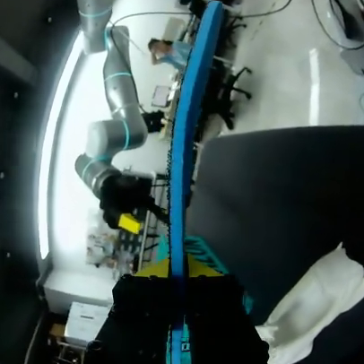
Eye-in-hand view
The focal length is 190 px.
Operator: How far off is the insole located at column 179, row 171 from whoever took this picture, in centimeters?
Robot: Roughly 7.4 cm
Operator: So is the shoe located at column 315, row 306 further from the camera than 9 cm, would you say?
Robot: Yep
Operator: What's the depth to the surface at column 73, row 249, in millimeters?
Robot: Roughly 3047 mm
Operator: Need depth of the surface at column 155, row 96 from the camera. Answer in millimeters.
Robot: Roughly 2666 mm
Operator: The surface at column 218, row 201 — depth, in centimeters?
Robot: Roughly 64.3 cm
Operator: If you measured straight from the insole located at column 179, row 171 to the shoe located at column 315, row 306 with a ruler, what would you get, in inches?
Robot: Roughly 9.0 in
